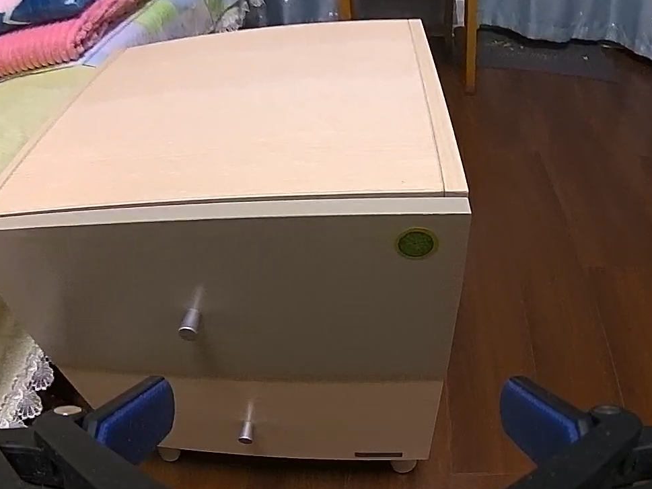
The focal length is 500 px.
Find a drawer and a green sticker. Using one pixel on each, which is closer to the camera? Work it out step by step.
Drawer: at (293, 296), depth ≈ 35.1 cm
Green sticker: at (416, 242), depth ≈ 31.2 cm
Compare the depths: 31.2 < 35.1
Closer: green sticker
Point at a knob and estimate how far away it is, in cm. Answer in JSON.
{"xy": [188, 327], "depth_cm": 35.9}
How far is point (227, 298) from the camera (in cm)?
35.9
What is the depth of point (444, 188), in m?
0.31
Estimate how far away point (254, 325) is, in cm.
37.8
